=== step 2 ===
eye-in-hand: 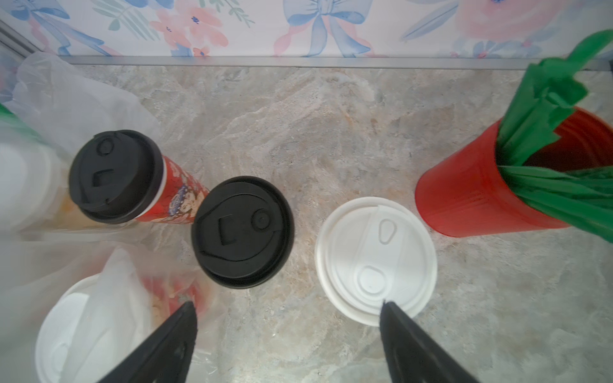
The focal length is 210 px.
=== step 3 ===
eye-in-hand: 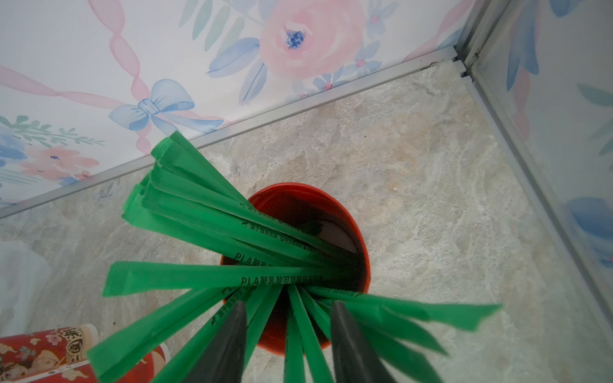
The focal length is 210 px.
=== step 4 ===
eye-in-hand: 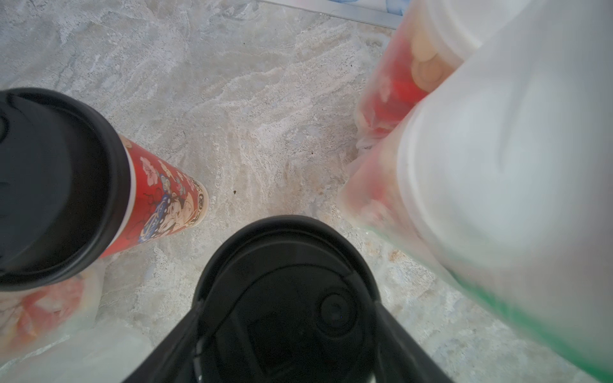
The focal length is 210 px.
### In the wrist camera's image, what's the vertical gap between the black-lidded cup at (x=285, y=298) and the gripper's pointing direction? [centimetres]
Up 1.5 centimetres

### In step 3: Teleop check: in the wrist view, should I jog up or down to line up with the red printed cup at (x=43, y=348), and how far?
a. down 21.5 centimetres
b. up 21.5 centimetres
a

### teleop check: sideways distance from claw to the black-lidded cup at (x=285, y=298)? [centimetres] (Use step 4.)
Left 0.4 centimetres

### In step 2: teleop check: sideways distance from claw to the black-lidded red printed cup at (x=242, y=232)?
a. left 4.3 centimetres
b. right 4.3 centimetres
a

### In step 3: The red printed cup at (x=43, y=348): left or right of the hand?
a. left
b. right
a

